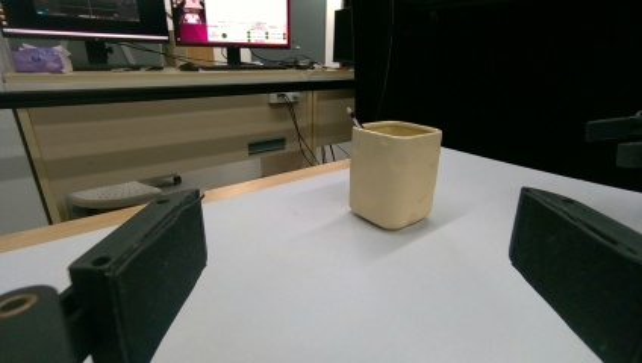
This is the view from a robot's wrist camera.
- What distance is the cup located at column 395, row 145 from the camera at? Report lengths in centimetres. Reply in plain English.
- Along the camera's viewing axis, the cup located at column 395, row 145 is 33.4 cm out.
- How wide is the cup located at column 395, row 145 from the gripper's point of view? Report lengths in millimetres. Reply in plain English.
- A grasp on the cup located at column 395, row 145 requires a jaw opening of about 96 mm.
